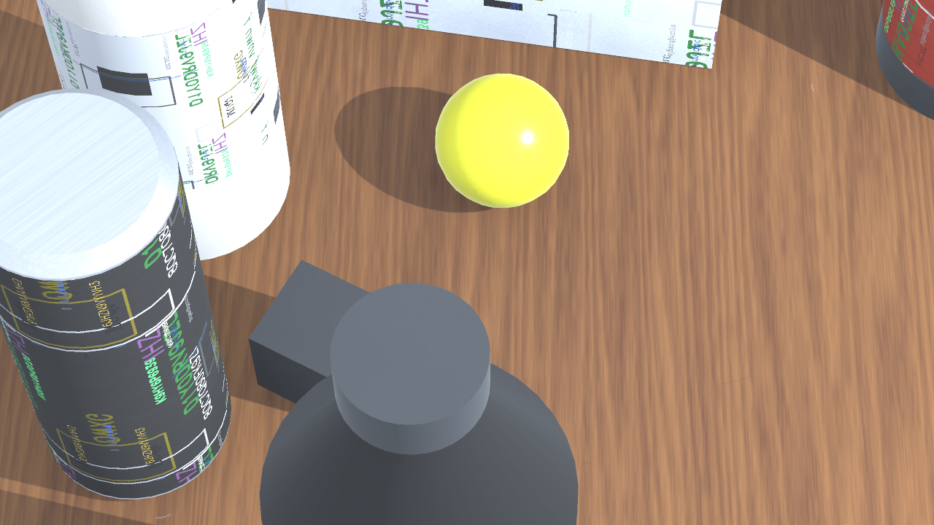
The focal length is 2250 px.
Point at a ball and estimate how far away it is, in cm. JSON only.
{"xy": [502, 141], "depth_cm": 64.8}
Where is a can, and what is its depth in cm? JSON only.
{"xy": [107, 294], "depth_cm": 53.0}
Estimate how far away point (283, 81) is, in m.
0.703
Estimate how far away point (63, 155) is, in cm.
53.1
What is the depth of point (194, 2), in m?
0.567
